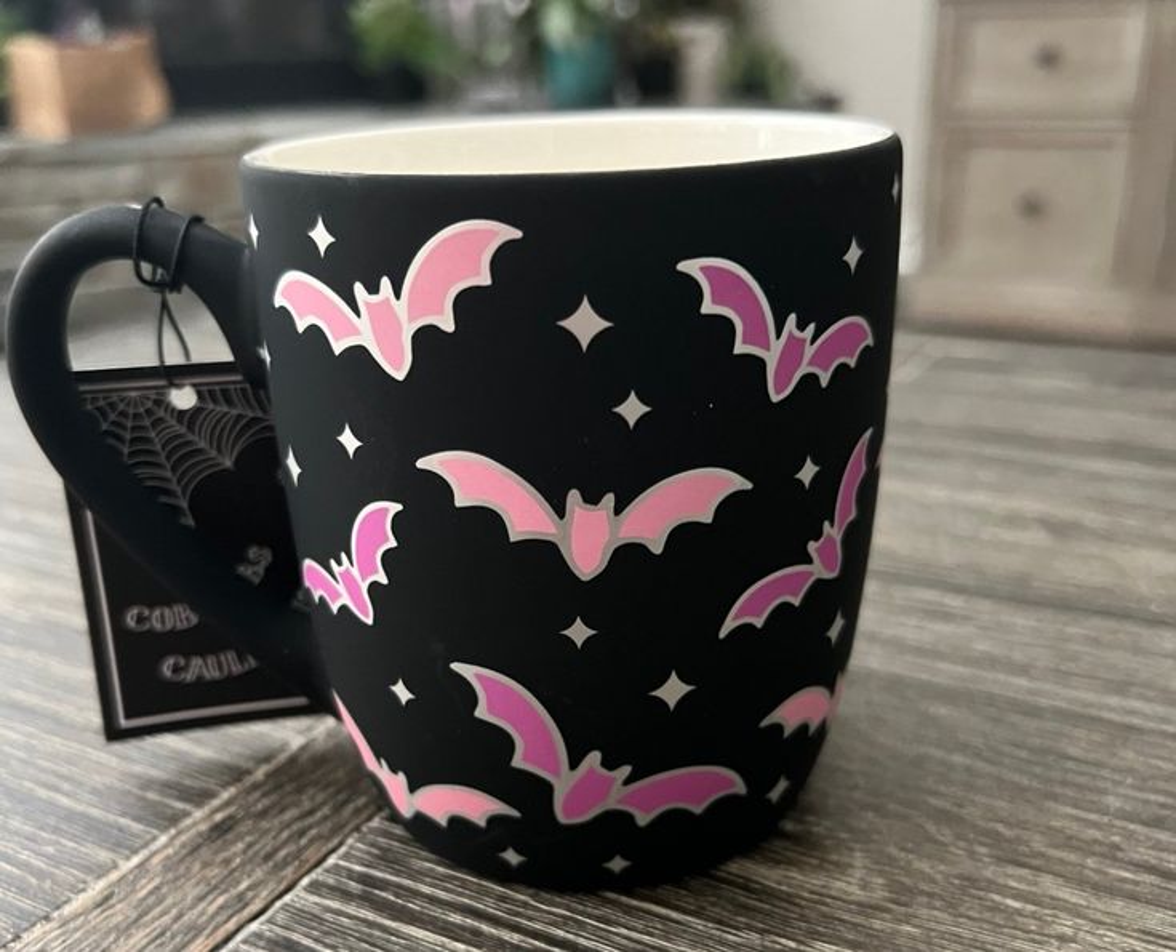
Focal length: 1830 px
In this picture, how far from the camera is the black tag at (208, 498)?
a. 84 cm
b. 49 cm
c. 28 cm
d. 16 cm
c. 28 cm
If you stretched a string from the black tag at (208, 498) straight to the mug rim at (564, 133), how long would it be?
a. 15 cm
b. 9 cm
b. 9 cm
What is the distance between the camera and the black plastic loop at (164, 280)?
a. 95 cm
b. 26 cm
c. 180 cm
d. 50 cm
b. 26 cm
